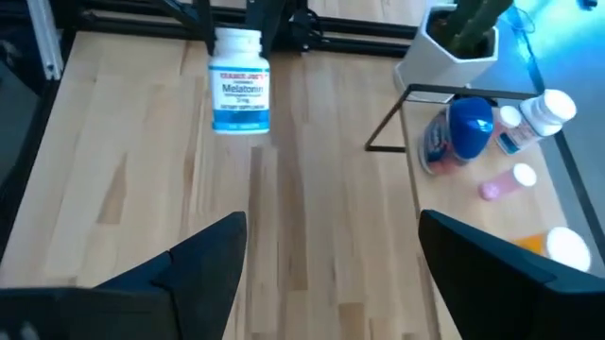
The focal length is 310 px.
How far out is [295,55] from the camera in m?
0.598

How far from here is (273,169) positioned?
1.649 ft

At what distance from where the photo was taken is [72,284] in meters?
0.396

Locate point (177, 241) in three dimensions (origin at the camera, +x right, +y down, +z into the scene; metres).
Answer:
(-0.188, 0.101, 0.437)

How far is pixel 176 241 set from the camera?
1.434 ft

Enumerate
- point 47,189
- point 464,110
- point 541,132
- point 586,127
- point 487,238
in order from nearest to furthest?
point 487,238 < point 464,110 < point 541,132 < point 47,189 < point 586,127

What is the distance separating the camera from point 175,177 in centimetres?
47.1

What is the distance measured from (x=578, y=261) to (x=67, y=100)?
0.705 m

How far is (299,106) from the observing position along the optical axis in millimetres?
556

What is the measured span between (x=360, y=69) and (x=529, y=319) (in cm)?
60.2

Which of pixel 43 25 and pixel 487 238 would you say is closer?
pixel 487 238

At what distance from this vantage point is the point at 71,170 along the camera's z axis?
0.449 meters

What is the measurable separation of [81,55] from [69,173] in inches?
8.70

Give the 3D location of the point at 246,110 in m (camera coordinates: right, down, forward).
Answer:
(-0.050, -0.048, 0.246)

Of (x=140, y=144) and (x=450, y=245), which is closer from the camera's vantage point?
(x=450, y=245)

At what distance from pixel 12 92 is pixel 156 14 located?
0.264 m

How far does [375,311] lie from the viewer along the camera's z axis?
44.6 cm

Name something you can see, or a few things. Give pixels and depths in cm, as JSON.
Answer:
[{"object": "small pink vial", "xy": [504, 182], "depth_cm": 34.6}]
